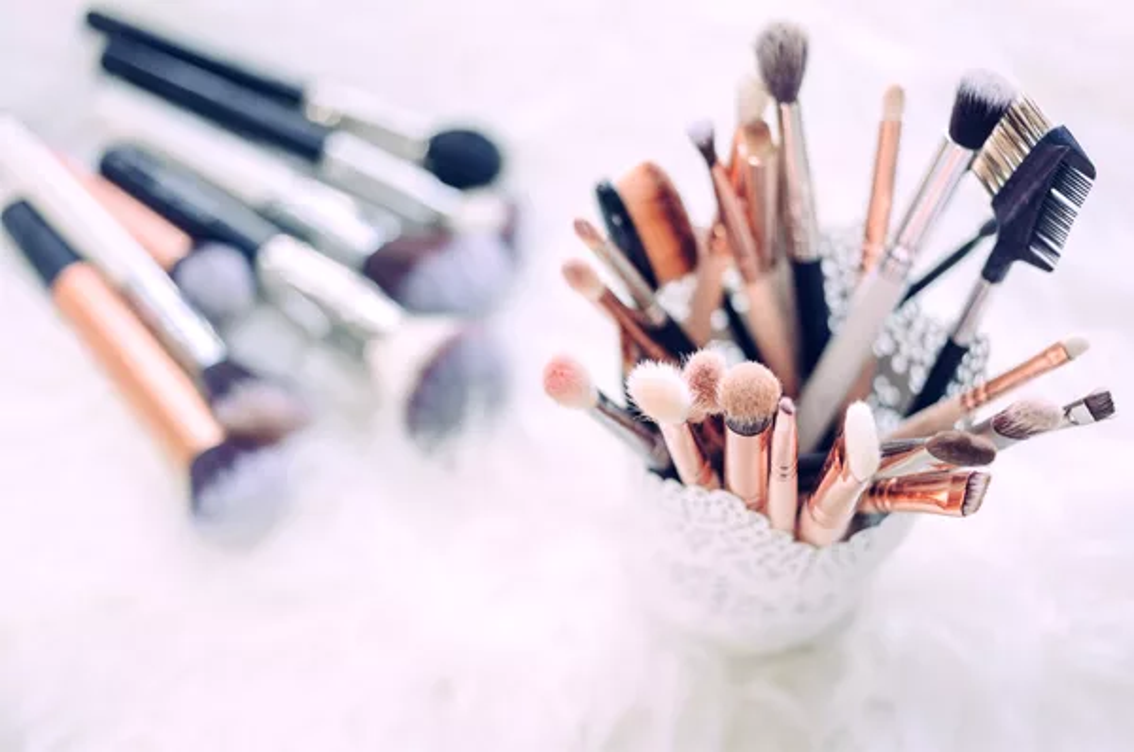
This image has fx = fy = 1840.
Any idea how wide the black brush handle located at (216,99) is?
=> 0.017 metres
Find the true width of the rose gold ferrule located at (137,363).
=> 0.021 metres
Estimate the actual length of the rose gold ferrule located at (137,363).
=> 0.084 metres
